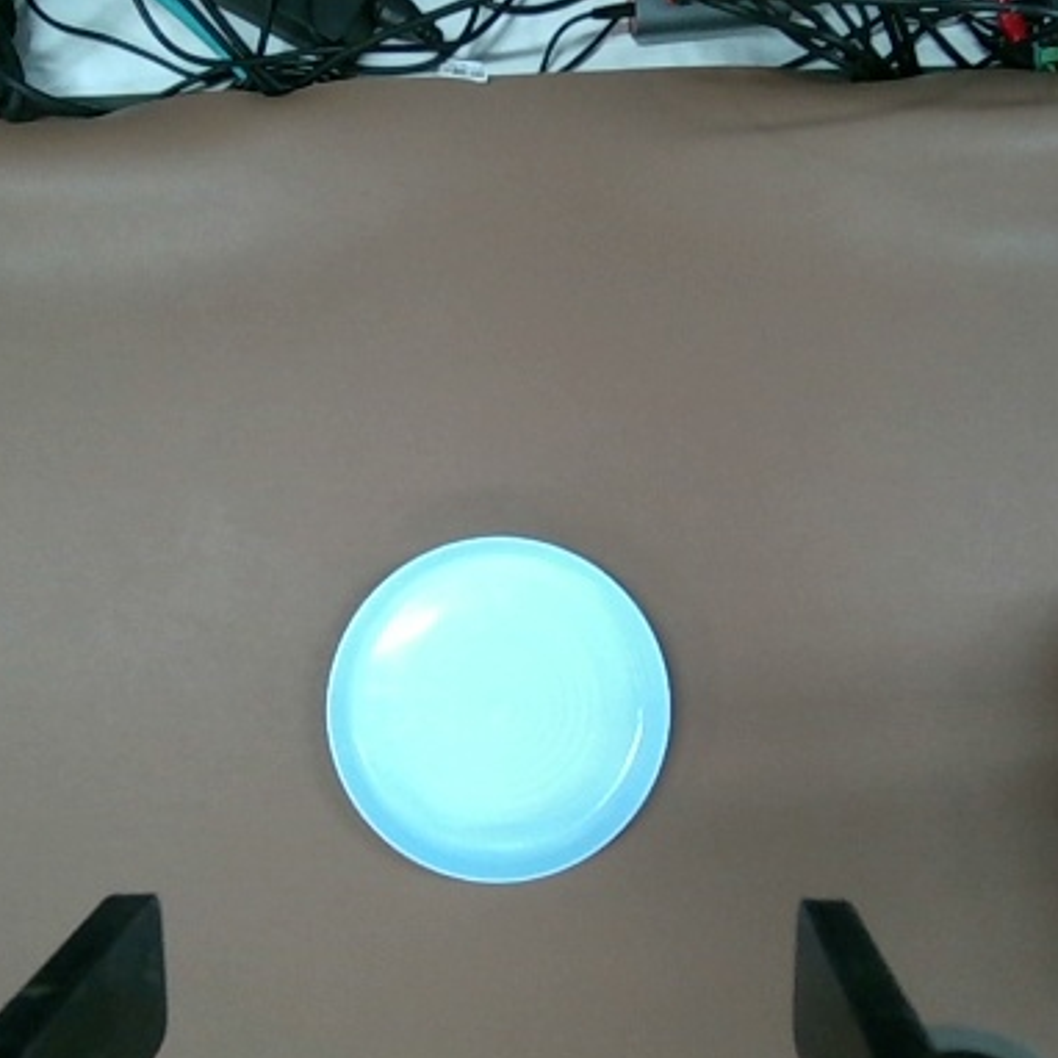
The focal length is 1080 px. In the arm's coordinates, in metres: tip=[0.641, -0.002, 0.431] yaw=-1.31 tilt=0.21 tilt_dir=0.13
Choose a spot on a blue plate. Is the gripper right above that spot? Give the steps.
Blue plate: pixel (502, 704)
Where the gripper would land: (510, 761)
Error right in the picture ≈ -0.004 m
Error up in the picture ≈ 0.032 m
Picture right, in the arm's axes = (cos(yaw), sin(yaw)) = (cos(-1.31), sin(-1.31)) = (0.258, -0.966)
Picture up, in the arm's axes = (-sin(yaw), cos(yaw)) = (0.966, 0.258)
Move = error right * picture right + error up * picture up = -0.004 * (0.258, -0.966) + 0.032 * (0.966, 0.258) = (0.030, 0.012) m
New position = tip + move = (0.641, -0.002) + (0.030, 0.012) = (0.671, 0.010) m
Distance to move = sqrt(0.030^2 + 0.012^2) = 0.032 m
Lined up (within 0.02 m)? 0.032 >= 0.02, so no
